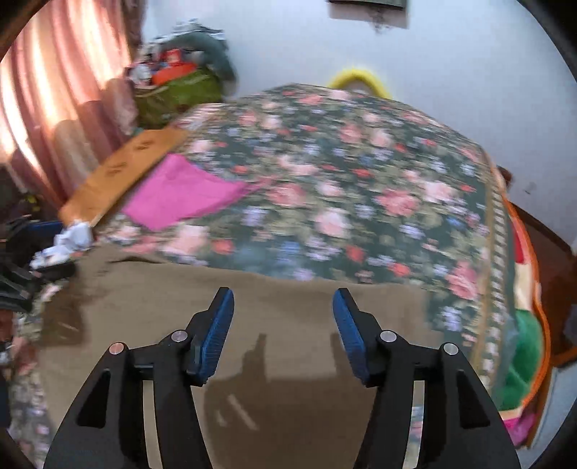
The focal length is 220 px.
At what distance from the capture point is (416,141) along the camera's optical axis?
1.179 ft

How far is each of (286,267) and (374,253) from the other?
4.42 inches

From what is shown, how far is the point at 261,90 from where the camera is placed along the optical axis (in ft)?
4.254

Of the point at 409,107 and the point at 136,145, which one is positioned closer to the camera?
the point at 409,107

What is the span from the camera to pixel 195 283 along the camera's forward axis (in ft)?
0.669

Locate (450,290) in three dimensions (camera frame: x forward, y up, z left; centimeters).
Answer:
(20.0, -6.0, -19.6)

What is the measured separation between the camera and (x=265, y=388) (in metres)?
0.137

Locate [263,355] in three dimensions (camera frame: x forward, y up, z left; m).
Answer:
(0.159, -0.092, 0.015)

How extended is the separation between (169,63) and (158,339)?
1.604 metres

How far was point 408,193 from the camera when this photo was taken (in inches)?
12.43

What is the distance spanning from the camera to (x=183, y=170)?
427 millimetres

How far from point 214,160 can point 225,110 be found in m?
0.248

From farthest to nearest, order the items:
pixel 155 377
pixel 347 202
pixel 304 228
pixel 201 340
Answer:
1. pixel 347 202
2. pixel 304 228
3. pixel 201 340
4. pixel 155 377

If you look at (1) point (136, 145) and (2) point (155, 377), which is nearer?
(2) point (155, 377)

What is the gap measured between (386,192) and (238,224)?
23.4cm

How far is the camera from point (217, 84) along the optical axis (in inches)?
51.64

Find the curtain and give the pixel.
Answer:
[54, 119]

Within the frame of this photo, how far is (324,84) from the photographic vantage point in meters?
1.088
